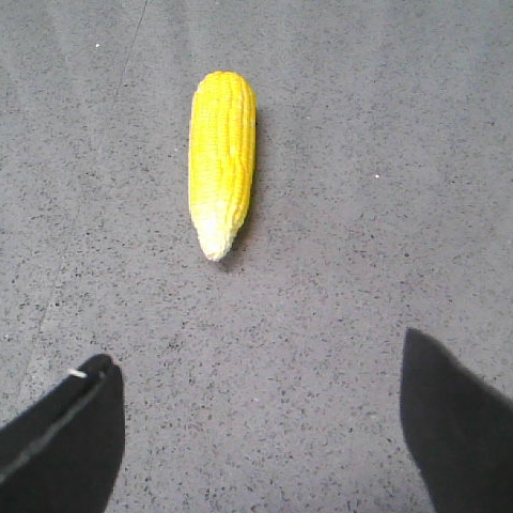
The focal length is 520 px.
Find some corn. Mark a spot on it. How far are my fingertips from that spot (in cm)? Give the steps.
Where the fingertips would meet: pixel (268, 388), depth ~ 11.7 cm
Corn: pixel (223, 102), depth ~ 40.2 cm
Forward = object depth - fingertip depth = 40.2 - 11.7 = 28.5 cm
Right of the fingertips ~ -2.7 cm
Down from the fingertips ~ -14.0 cm
Distance = sqrt(forward**2 + right**2 + down**2) = sqrt(28.5**2 + (-2.7)**2 + (-14.0)**2) = 31.9 cm
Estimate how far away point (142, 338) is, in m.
0.32
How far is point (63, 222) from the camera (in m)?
0.39
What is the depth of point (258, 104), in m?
0.48
